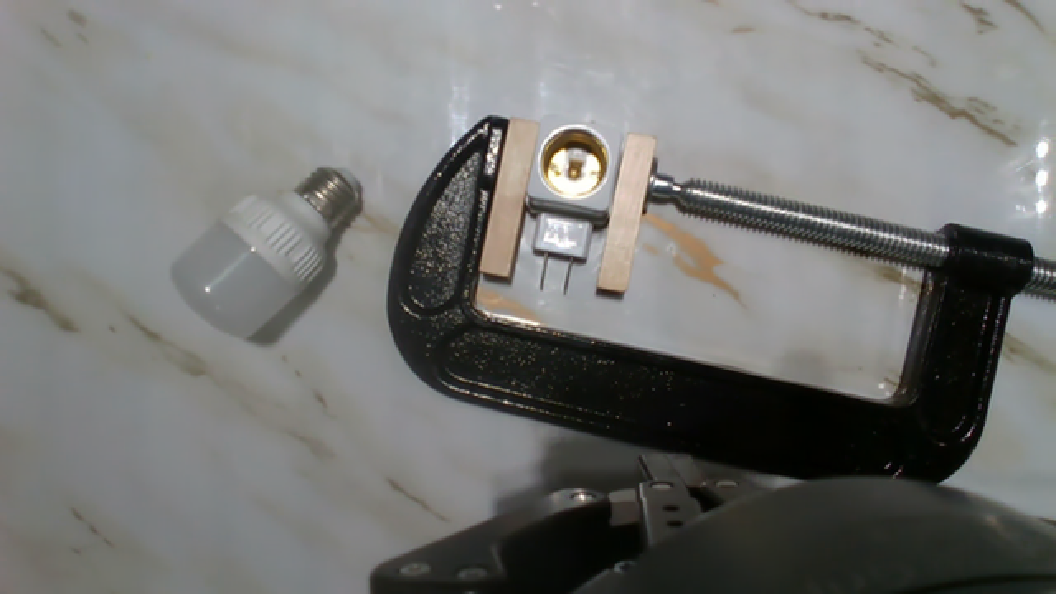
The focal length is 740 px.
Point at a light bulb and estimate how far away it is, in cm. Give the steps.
Position in the image: (264, 248)
Endpoints: (201, 314), (343, 172)
Apparent size = √((343 − 201)² + (314 − 172)²) = 201 px
True size ≈ 9.2 cm
Distance = focal length × true size ÷ apparent size = 740 × 9.2 ÷ 201 = 33.9 cm
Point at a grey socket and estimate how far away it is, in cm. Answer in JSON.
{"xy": [575, 165], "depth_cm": 35.2}
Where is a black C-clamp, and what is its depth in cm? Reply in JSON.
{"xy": [662, 388], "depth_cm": 36.3}
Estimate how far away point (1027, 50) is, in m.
0.37
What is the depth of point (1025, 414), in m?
0.37
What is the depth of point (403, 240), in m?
0.36
